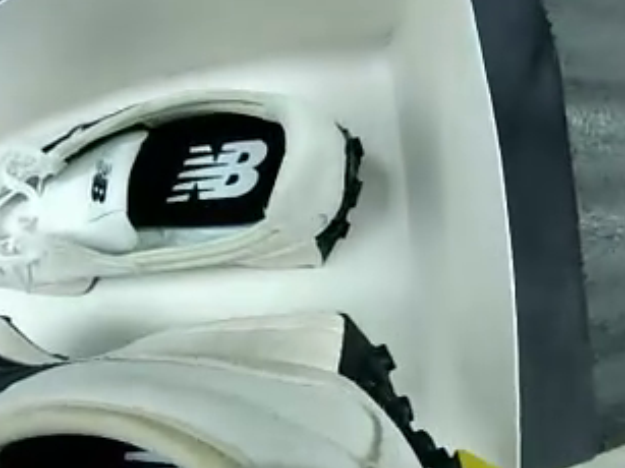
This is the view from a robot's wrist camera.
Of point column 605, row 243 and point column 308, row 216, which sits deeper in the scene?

Point column 605, row 243.

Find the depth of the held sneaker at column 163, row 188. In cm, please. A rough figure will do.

23 cm.

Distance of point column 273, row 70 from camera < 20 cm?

No.

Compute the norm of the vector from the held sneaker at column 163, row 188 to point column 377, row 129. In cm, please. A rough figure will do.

13 cm.

